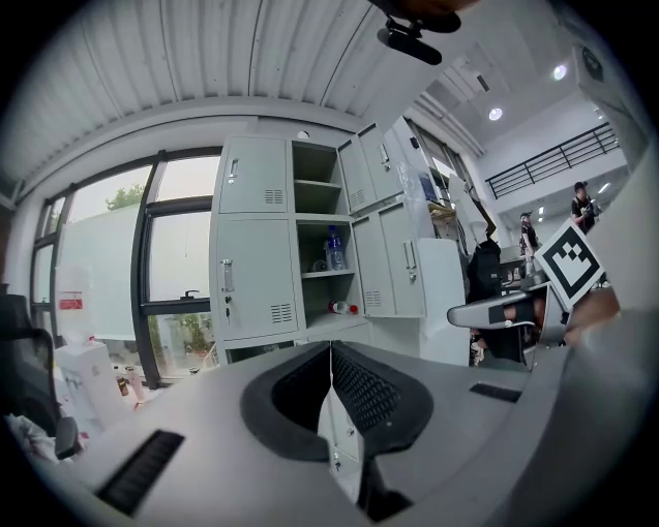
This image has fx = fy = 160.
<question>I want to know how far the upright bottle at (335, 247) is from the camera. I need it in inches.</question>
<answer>I'd say 29.1 in.</answer>
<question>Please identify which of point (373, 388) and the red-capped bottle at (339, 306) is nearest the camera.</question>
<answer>Point (373, 388) is closer to the camera.</answer>
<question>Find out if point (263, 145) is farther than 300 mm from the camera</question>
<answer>Yes.</answer>
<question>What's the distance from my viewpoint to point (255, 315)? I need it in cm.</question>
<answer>I'd say 48.5 cm.</answer>
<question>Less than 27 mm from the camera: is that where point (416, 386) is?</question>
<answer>No.</answer>
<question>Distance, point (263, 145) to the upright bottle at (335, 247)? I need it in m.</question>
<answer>The distance is about 0.604 m.</answer>
